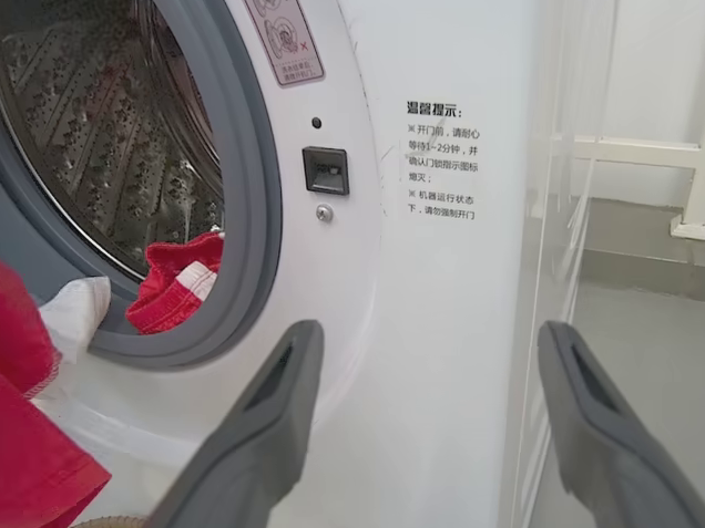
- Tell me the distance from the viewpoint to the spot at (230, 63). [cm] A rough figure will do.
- 26 cm
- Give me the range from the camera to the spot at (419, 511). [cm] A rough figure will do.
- 32 cm
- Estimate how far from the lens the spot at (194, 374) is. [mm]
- 396 mm
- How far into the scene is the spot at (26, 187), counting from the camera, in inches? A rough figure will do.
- 20 in
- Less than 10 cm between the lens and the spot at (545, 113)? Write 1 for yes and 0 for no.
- 0
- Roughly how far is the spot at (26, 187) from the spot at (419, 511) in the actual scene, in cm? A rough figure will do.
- 43 cm
